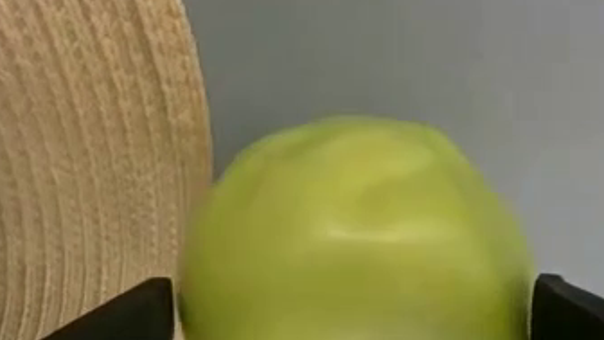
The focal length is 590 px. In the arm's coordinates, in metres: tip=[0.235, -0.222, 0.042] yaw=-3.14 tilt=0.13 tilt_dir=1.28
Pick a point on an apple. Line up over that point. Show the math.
Apple: at (353, 295)
Spot straight below the gripper: (362, 308)
Gap right in the picture: about -0.002 m
Gap up in the picture: about 0.010 m
Picture right, in the arm's axes = (cos(yaw), sin(yaw)) = (cos(-3.14), sin(-3.14)) = (-1.000, -0.002)
Picture up, in the arm's axes = (-sin(yaw), cos(yaw)) = (0.002, -1.000)
Move = gap right * picture right + gap up * picture up = -0.002 * (-1.000, -0.002) + 0.010 * (0.002, -1.000) = (0.002, -0.010) m
Target = tip + move = (0.235, -0.222) + (0.002, -0.010) = (0.237, -0.232) m
Distance to move = sqrt(0.002^2 + (-0.010)^2) = 0.010 m
Lined up to begin with (within 0.02 m)? 0.010 < 0.02, so yes
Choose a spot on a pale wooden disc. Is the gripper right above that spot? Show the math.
Pale wooden disc: at (24, 125)
Spot straight below the gripper: (362, 308)
Gap right in the picture: about -0.079 m
Gap up in the picture: about 0.021 m
Picture right, in the arm's axes = (cos(yaw), sin(yaw)) = (cos(-3.14), sin(-3.14)) = (-1.000, -0.002)
Picture up, in the arm's axes = (-sin(yaw), cos(yaw)) = (0.002, -1.000)
Move = gap right * picture right + gap up * picture up = -0.079 * (-1.000, -0.002) + 0.021 * (0.002, -1.000) = (0.079, -0.021) m
Target = tip + move = (0.235, -0.222) + (0.079, -0.021) = (0.314, -0.243) m
Distance to move = sqrt(0.079^2 + (-0.021)^2) = 0.082 m
Lined up (within 0.02 m)? 0.082 >= 0.02, so no
